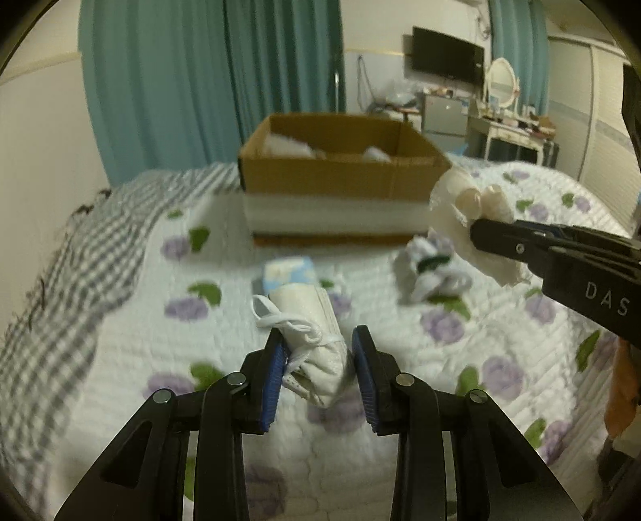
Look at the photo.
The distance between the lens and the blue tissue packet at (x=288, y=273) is 23.5cm.
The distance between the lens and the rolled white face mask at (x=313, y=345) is 9.8cm.
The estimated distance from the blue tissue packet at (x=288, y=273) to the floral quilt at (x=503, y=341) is 21.9cm.
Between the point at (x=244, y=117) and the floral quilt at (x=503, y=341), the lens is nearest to the floral quilt at (x=503, y=341).
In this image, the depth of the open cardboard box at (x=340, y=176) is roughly 21.7cm.
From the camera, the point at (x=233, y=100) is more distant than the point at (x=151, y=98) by 94.0cm.
